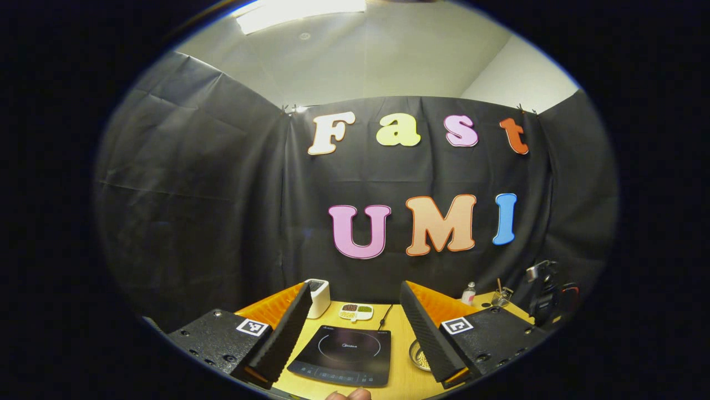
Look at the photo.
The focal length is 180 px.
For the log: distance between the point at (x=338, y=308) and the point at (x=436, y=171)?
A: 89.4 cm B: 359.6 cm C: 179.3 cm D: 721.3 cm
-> A
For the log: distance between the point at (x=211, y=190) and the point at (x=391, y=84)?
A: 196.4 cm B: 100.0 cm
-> A
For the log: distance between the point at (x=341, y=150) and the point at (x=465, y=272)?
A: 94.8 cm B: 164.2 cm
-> A
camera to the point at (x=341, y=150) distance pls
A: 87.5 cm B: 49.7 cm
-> A
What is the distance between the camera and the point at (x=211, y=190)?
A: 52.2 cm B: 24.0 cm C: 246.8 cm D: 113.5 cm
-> A
